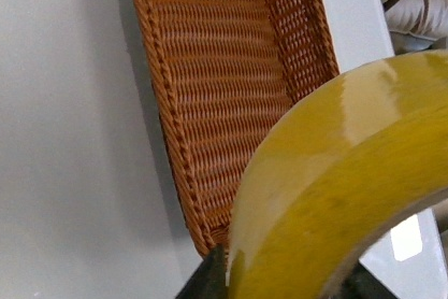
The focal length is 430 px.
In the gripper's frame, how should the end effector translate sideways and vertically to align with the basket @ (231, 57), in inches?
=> left by 0.7 in, down by 2.2 in
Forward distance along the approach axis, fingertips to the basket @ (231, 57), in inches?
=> about 15.3 in
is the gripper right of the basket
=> yes
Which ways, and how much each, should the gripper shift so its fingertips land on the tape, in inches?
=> right by 0.4 in, up by 1.0 in, back by 0.8 in
